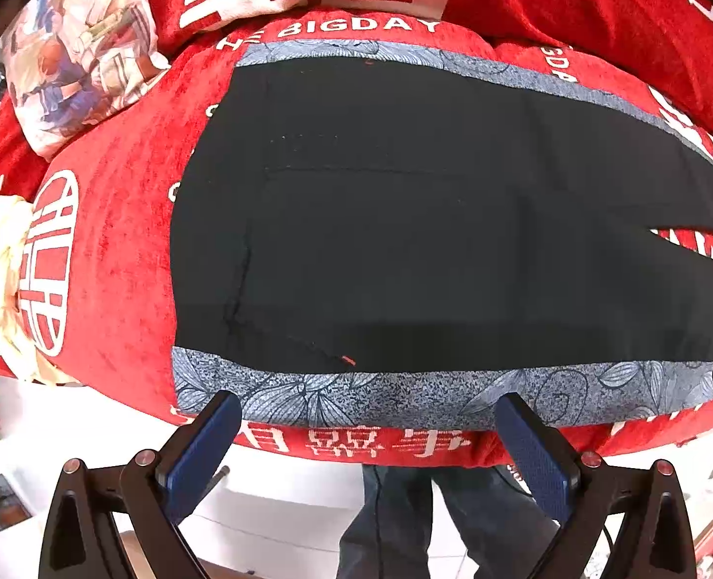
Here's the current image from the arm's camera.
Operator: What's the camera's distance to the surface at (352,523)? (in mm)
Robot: 353
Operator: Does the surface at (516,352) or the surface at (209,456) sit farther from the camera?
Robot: surface at (516,352)
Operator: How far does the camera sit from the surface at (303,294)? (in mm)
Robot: 190
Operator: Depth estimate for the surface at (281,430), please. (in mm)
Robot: 224
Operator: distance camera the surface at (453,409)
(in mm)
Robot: 185
